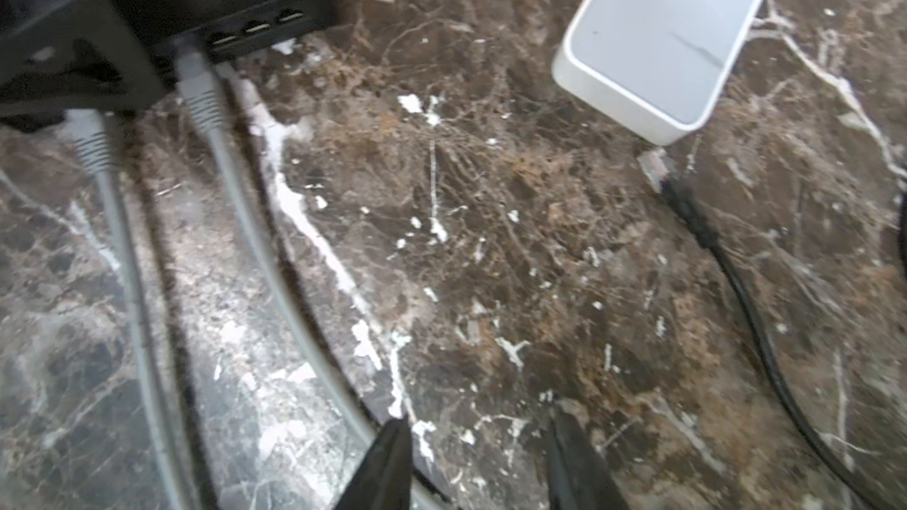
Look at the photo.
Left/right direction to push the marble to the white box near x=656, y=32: right.
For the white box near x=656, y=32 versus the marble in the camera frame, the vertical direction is up.
